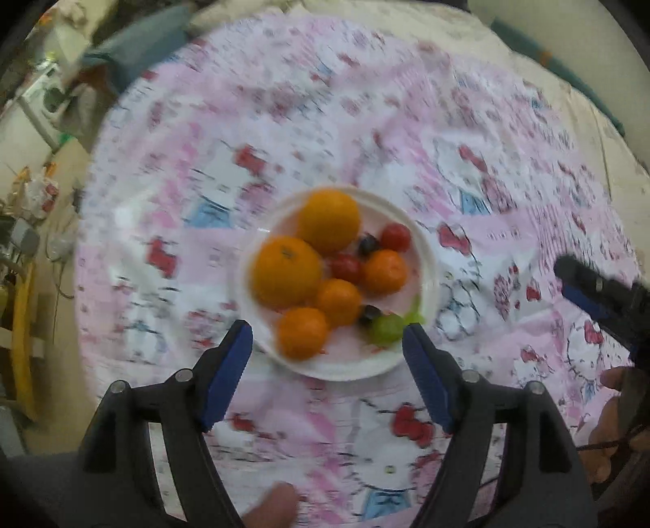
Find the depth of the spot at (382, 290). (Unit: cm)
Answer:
22.9
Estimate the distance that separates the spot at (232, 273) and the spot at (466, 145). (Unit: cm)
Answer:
37.8
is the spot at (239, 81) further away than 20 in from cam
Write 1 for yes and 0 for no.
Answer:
0
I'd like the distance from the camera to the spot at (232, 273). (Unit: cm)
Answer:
23.4
